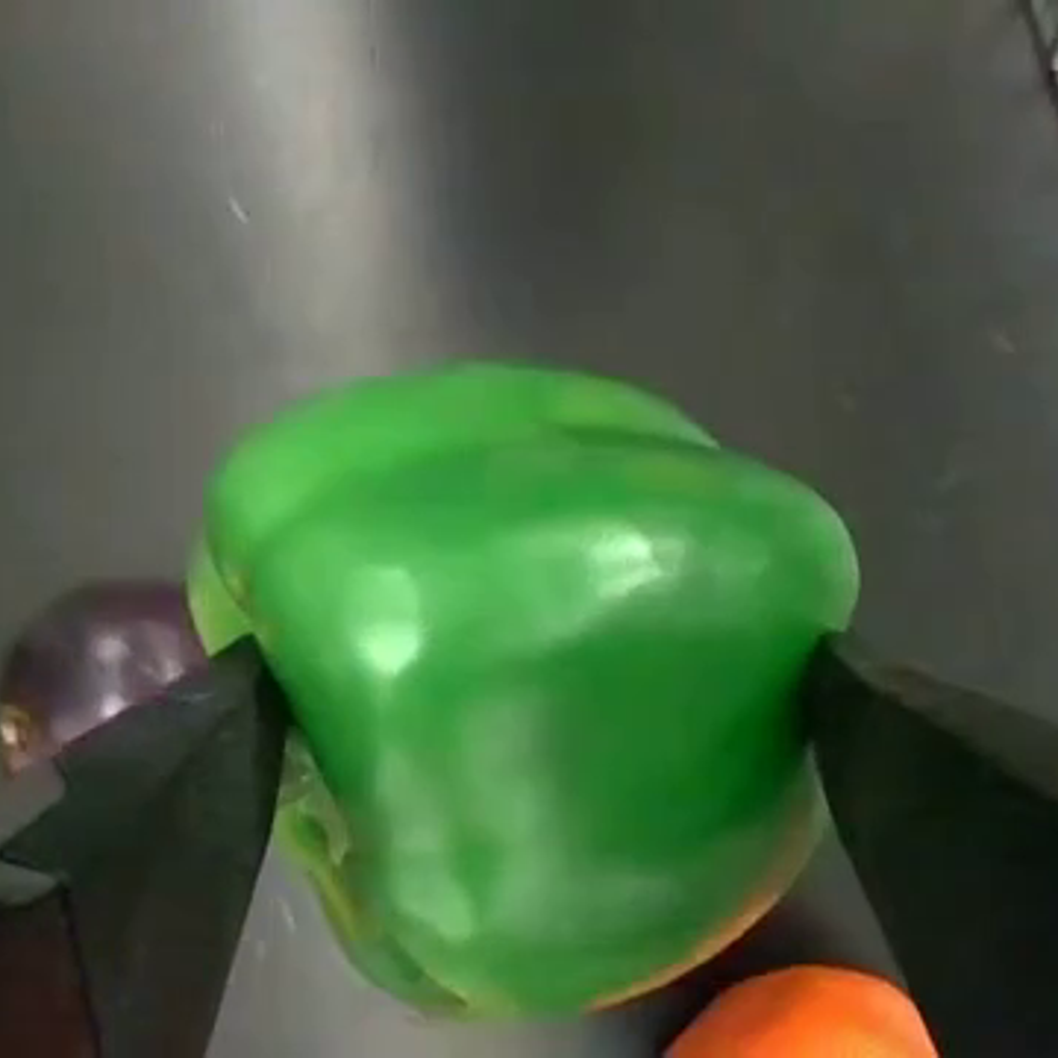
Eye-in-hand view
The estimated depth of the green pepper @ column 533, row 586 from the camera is 0.090 m.
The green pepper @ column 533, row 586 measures 0.066 m across.
